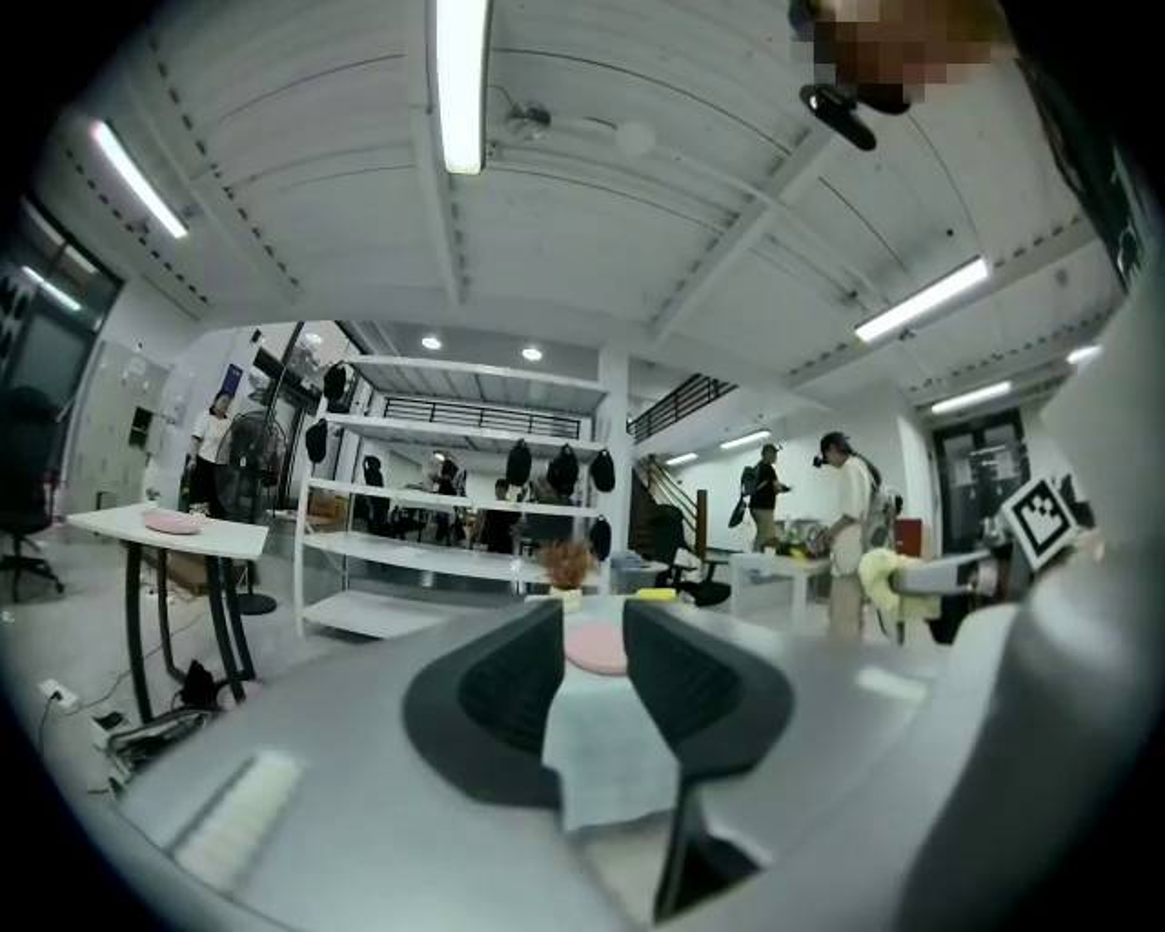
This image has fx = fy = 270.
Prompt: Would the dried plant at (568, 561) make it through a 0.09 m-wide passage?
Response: no

